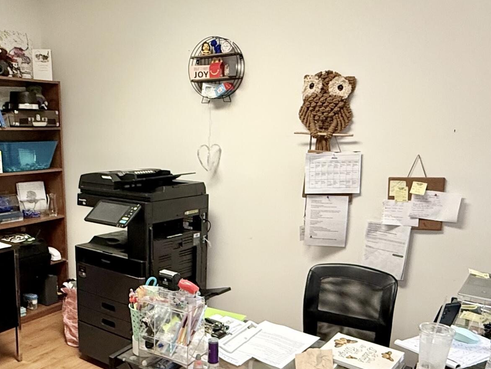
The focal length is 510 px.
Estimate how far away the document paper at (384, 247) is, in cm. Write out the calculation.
Endpoints: (406, 225), (396, 279)
Actual size ≈ 27.8 cm
Size in pixels = √((406 - 396)² + (279 - 225)²) = 55 px
Distance from the camera = focal length · actual size / size in pixels = 510 · 27.8 / 55 = 257.8 cm
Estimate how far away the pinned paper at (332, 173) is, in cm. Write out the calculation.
Endpoints: (304, 173), (361, 173)
Actual size ≈ 29.8 cm
Size in pixels = 361 - 304 = 57 px
Distance from the camera = focal length · actual size / size in pixels = 510 · 29.8 / 57 = 266.6 cm
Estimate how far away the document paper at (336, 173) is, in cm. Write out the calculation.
Endpoints: (304, 173), (361, 173)
Actual size ≈ 29.9 cm
Size in pixels = 361 - 304 = 57 px
Distance from the camera = focal length · actual size / size in pixels = 510 · 29.9 / 57 = 267.5 cm
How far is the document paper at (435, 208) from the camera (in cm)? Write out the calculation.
Endpoints: (410, 202), (459, 209)
Actual size ≈ 24.1 cm
Size in pixels = √((459 - 410)² + (209 - 202)²) = 49 px
Distance from the camera = focal length · actual size / size in pixels = 510 · 24.1 / 49 = 250.8 cm
